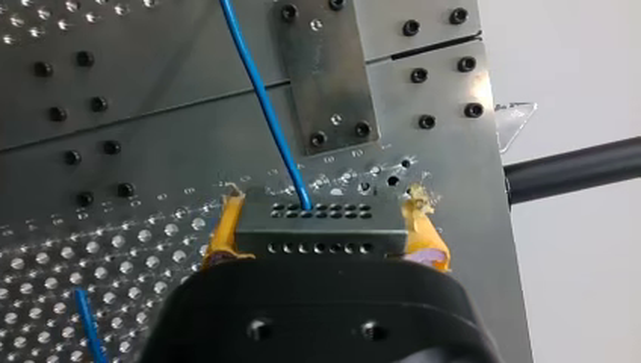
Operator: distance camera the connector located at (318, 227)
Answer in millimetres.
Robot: 110 millimetres
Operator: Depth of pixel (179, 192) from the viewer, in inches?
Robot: 12.6 inches
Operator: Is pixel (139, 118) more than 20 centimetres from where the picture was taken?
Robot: Yes
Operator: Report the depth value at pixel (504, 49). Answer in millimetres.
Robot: 315 millimetres
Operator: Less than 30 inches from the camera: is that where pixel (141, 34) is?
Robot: Yes
